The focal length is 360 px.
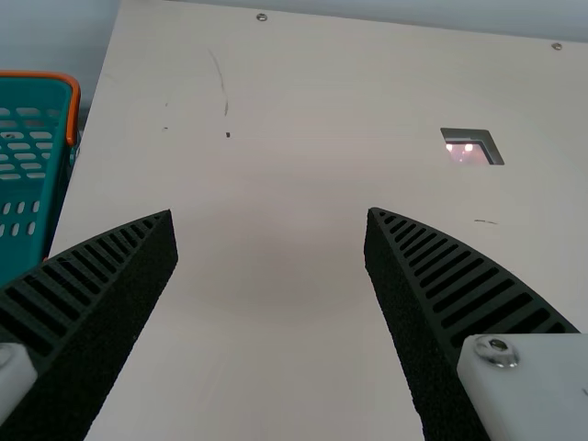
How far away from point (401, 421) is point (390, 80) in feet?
1.179

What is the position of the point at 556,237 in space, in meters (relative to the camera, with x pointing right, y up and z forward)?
(0.251, -0.022, 0.340)

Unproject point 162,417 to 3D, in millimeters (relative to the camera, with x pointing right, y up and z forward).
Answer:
(-81, -125, 218)

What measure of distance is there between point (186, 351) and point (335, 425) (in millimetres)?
110

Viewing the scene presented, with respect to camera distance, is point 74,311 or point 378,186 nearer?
point 74,311

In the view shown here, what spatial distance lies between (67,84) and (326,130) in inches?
11.36

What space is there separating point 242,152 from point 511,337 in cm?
29.4

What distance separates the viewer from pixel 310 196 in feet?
1.055

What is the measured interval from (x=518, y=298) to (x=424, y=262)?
0.078 ft

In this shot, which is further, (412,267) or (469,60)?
(469,60)

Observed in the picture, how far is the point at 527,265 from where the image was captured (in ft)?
1.043

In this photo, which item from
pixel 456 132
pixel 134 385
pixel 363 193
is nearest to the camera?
pixel 134 385

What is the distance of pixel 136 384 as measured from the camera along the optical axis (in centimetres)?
22.5

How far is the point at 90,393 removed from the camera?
82 millimetres

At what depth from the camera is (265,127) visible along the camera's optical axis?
1.172ft

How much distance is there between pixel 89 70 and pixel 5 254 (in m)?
0.342

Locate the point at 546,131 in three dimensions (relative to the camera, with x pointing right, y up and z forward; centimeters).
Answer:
(30.2, 10.0, 42.5)

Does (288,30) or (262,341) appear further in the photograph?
(288,30)

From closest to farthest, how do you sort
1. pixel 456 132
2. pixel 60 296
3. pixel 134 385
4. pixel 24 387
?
1. pixel 24 387
2. pixel 60 296
3. pixel 134 385
4. pixel 456 132

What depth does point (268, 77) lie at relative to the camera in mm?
397

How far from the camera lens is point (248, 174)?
1.063 feet

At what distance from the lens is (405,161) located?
36.3 cm

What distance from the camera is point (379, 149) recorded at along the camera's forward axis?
0.366 m
